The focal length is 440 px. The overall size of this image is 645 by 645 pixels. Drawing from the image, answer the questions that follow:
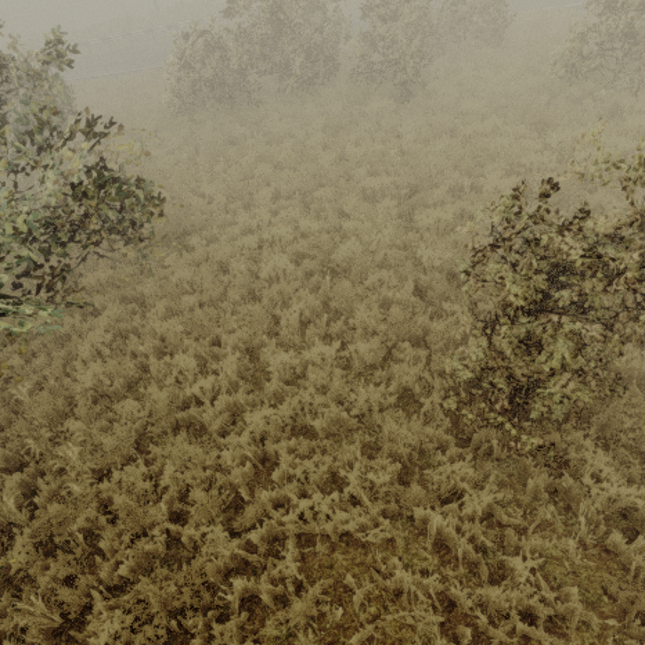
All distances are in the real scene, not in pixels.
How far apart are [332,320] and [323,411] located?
202cm

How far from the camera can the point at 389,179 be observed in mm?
9724

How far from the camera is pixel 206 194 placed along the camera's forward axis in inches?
444

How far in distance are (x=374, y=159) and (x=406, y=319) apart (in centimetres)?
538

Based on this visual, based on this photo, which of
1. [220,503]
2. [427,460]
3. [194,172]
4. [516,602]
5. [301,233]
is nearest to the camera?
[516,602]

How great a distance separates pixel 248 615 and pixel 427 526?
6.81ft

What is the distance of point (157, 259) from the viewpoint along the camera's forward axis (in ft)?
30.5

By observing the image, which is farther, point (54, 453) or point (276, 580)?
point (54, 453)

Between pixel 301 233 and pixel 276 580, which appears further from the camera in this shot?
pixel 301 233

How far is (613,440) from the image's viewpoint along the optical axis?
203 inches

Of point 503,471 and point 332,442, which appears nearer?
point 503,471

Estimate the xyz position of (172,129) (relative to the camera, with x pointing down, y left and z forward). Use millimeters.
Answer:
(-6528, 5144, 14730)

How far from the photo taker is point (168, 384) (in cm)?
632

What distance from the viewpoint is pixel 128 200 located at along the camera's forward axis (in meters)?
6.18

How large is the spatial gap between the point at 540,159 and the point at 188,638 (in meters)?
9.91

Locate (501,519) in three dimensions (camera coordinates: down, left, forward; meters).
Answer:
(2.07, -1.85, 4.80)

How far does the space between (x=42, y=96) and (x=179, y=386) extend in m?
13.4

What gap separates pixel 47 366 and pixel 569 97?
13.7 metres

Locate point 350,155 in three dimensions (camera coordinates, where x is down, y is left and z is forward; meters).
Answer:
(-3.90, -0.61, 10.60)

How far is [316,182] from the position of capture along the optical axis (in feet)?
34.9

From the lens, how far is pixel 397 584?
171 inches

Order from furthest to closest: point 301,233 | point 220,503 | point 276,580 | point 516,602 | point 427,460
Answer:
point 301,233
point 427,460
point 220,503
point 276,580
point 516,602

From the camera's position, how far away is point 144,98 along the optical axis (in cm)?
1929
